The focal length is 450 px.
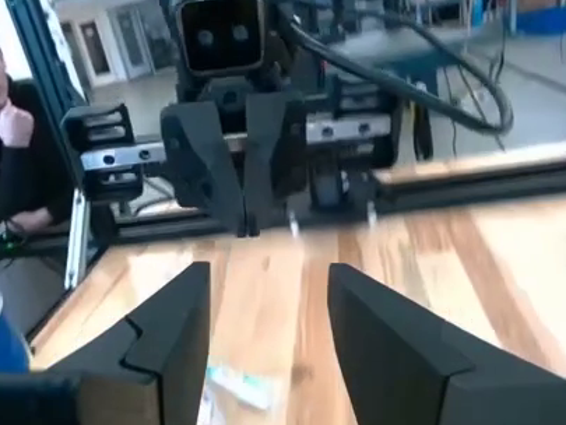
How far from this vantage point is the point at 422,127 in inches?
58.75

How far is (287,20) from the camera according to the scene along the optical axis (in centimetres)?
23.9

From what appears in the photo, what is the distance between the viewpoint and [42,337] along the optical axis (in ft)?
1.683

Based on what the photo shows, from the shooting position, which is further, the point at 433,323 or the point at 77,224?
the point at 77,224

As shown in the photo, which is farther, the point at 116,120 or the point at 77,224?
the point at 77,224

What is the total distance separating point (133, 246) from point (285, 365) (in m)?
0.377

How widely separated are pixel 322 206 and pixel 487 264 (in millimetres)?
227

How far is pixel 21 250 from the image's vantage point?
731 mm

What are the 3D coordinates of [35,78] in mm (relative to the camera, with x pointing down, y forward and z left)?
(-188, 594, 347)

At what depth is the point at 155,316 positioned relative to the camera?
2.89 inches

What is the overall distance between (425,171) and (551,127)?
280.3 centimetres

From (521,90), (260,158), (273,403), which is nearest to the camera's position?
(260,158)

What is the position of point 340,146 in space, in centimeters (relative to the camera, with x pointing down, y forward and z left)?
(-3.8, 26.4, -3.2)

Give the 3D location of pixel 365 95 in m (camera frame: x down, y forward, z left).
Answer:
(-0.064, 0.255, -0.045)

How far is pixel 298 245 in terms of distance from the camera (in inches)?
24.17

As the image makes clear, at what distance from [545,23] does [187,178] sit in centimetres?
606.7

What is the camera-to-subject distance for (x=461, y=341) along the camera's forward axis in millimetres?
71

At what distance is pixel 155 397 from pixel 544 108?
3893mm

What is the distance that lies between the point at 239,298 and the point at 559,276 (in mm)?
322

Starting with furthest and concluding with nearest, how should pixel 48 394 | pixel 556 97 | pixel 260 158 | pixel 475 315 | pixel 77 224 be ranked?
pixel 556 97 → pixel 77 224 → pixel 475 315 → pixel 260 158 → pixel 48 394

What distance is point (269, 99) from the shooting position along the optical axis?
0.228 meters

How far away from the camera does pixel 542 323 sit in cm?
41.9
